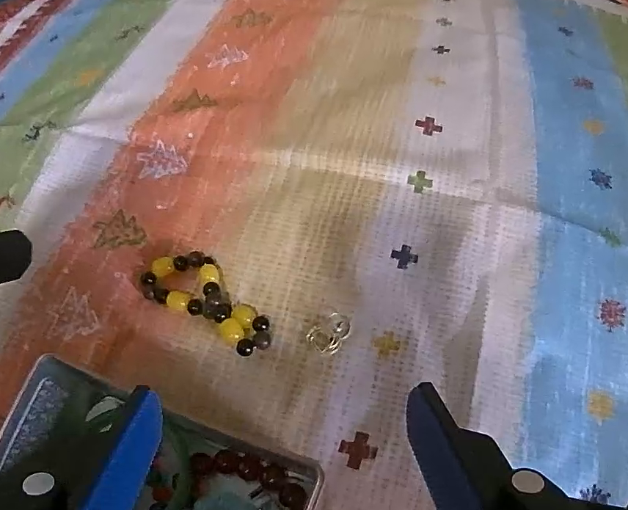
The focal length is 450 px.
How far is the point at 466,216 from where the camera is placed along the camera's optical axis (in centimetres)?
27.7

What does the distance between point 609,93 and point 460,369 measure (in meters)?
0.327

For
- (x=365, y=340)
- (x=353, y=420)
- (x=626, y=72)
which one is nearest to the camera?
(x=353, y=420)

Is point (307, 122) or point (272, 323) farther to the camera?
point (307, 122)

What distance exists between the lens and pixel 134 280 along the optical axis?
27.2 cm

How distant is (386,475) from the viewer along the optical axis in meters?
0.203

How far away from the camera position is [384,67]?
36.3 centimetres

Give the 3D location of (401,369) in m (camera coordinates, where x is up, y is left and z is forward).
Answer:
(-0.060, -0.047, 0.231)

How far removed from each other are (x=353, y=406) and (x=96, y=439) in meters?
0.160

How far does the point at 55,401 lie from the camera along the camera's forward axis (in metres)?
0.186

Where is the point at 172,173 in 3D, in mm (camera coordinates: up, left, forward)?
(61, 104, 317)

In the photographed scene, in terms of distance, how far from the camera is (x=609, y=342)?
230mm

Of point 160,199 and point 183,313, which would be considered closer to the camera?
point 183,313

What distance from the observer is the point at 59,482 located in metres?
0.069

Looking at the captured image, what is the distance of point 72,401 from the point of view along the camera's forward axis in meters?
0.197

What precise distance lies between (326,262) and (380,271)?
0.107 ft

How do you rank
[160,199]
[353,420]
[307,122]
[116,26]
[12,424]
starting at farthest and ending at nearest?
[116,26]
[307,122]
[160,199]
[353,420]
[12,424]

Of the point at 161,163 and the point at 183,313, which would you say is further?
the point at 161,163

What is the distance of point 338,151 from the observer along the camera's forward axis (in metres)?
0.312

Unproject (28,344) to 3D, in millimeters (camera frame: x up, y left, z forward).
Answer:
(-55, 183, 244)

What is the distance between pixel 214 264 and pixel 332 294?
0.248 feet

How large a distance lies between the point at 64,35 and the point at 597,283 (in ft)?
2.009

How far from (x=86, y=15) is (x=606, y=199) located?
0.612 metres
